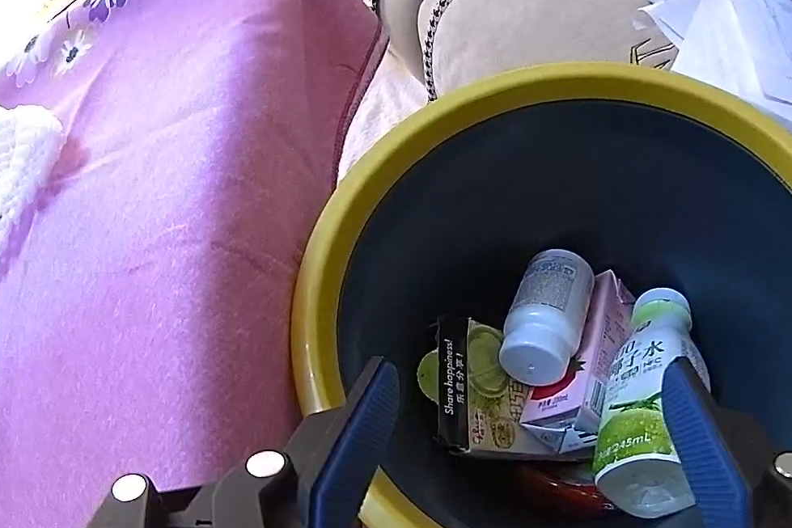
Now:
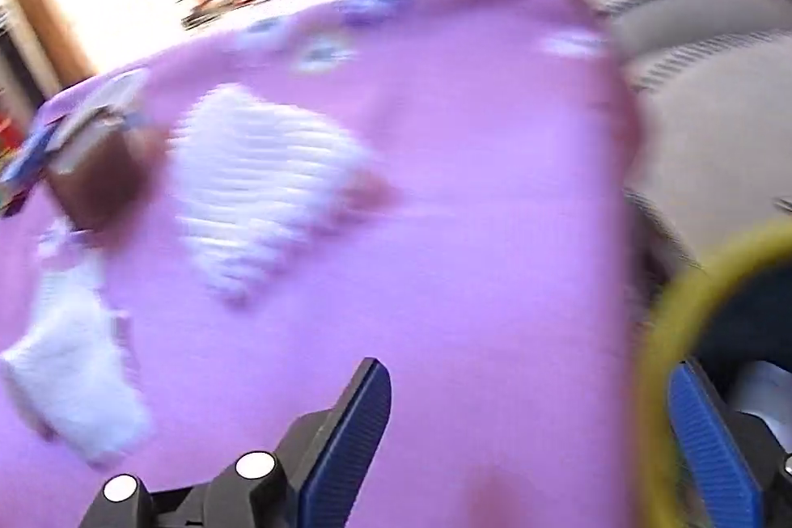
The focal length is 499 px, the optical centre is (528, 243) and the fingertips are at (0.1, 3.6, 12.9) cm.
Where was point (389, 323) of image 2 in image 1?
[63, 267]
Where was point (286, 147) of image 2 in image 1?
[17, 145]
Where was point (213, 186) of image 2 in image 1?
out of view
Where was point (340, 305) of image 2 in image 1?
[39, 265]
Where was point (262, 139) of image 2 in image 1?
[5, 144]
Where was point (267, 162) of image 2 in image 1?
[1, 161]
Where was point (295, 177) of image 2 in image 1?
[15, 168]
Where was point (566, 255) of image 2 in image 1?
[180, 162]
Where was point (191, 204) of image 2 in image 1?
out of view
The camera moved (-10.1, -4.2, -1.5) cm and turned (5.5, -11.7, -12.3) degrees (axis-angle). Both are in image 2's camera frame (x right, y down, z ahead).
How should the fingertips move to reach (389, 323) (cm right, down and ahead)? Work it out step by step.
In image 1: (63, 267)
Lens distortion: too large to triangulate
Depth by eye ≈ 18.3 cm
Right of the camera ≈ -5.3 cm
Down from the camera ≈ 3.0 cm
From the fingertips = (right, down, depth) - fingertips = (-5.3, 3.0, 18.3) - (0.1, 3.6, 12.9) = (-5.4, -0.6, 5.4) cm
Between the fingers? no
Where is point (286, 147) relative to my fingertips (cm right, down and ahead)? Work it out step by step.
In image 1: (17, 145)
Lens distortion: too large to triangulate
Depth by eye ≈ 21.7 cm
Right of the camera ≈ -11.6 cm
Down from the camera ≈ -4.6 cm
From the fingertips = (right, down, depth) - fingertips = (-11.6, -4.6, 21.7) - (0.1, 3.6, 12.9) = (-11.7, -8.2, 8.8) cm
Between the fingers? no
